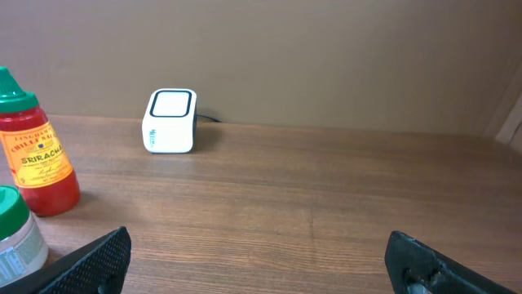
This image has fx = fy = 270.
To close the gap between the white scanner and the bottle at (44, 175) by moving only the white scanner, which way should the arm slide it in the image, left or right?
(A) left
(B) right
A
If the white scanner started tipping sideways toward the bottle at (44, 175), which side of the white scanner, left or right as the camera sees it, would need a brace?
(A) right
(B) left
B
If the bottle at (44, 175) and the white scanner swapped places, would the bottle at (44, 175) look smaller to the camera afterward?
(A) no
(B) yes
B
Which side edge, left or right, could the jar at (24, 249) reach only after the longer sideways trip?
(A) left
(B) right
B
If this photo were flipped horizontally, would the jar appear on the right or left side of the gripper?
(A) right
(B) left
A
